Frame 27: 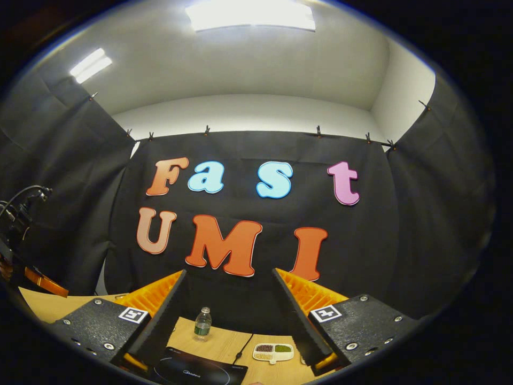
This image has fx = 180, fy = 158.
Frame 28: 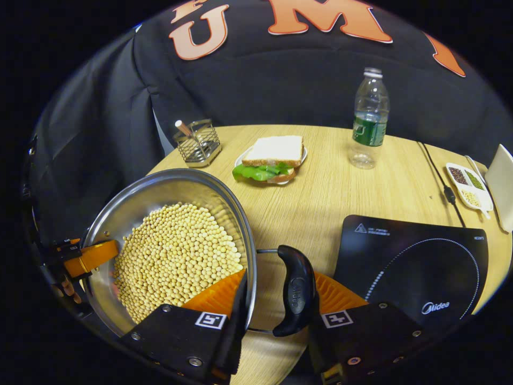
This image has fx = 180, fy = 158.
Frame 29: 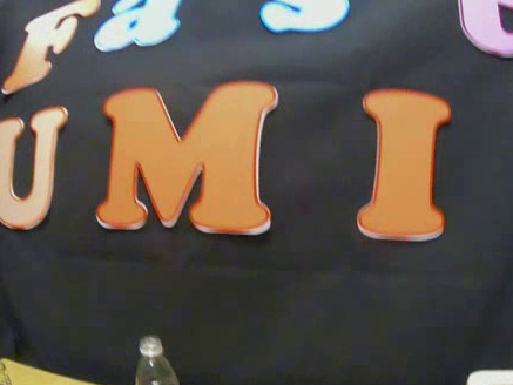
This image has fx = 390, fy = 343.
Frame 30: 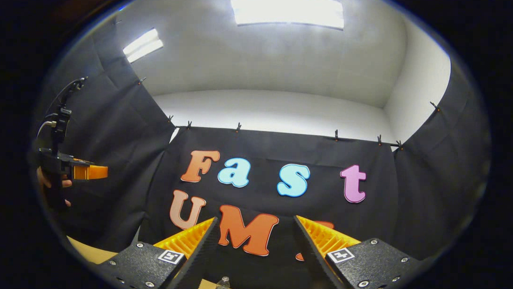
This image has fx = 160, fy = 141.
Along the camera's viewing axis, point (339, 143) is 82.6 centimeters out.
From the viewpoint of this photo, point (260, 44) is 130.5 centimeters away.
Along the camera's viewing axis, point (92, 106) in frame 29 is 65.8 centimeters out.
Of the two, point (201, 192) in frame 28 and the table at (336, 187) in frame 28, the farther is the table at (336, 187) in frame 28.
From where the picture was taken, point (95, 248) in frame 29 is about 68.1 centimeters away.
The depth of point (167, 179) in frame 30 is 91.7 centimeters.
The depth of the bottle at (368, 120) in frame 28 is 21.0 centimeters.
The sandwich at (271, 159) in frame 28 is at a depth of 28.0 centimeters.
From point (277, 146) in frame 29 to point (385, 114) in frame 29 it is 17.9 centimeters.
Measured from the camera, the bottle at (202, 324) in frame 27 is 41.9 centimeters away.
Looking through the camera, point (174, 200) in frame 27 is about 80.7 centimeters away.
